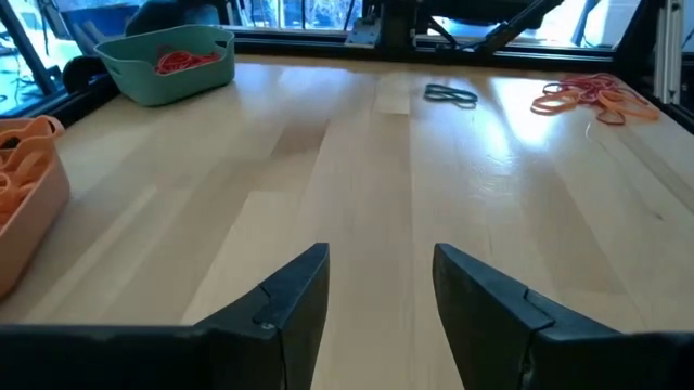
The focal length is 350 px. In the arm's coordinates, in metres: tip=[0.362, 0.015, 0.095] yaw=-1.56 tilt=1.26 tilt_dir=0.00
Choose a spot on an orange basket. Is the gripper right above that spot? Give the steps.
Orange basket: at (22, 184)
Going straight down, the gripper lands: below the picture
Offset right in the picture ≈ -0.246 m
Offset up in the picture ≈ 0.130 m
Picture right, in the arm's axes = (cos(yaw), sin(yaw)) = (cos(-1.56), sin(-1.56)) = (0.011, -1.000)
Picture up, in the arm's axes = (-sin(yaw), cos(yaw)) = (1.000, 0.011)
Move = offset right · picture right + offset up · picture up = -0.246 · (0.011, -1.000) + 0.130 · (1.000, 0.011) = (0.127, 0.247) m
Target = tip + move = (0.362, 0.015) + (0.127, 0.247) = (0.489, 0.262) m
Length of the move = √(0.127² + 0.247²) = 0.278 m
Lined up (within 0.02 m)? 0.278 ≥ 0.02, so no
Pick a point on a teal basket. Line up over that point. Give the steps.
Teal basket: at (168, 59)
Going straight down, the gripper lands: below the picture
Offset right in the picture ≈ -0.237 m
Offset up in the picture ≈ 0.378 m
Picture right, in the arm's axes = (cos(yaw), sin(yaw)) = (cos(-1.56), sin(-1.56)) = (0.011, -1.000)
Picture up, in the arm's axes = (-sin(yaw), cos(yaw)) = (1.000, 0.011)
Move = offset right · picture right + offset up · picture up = -0.237 · (0.011, -1.000) + 0.378 · (1.000, 0.011) = (0.375, 0.241) m
Target = tip + move = (0.362, 0.015) + (0.375, 0.241) = (0.737, 0.256) m
Length of the move = √(0.375² + 0.241²) = 0.446 m
Already lined up (within 0.02 m)? 0.446 ≥ 0.02, so no
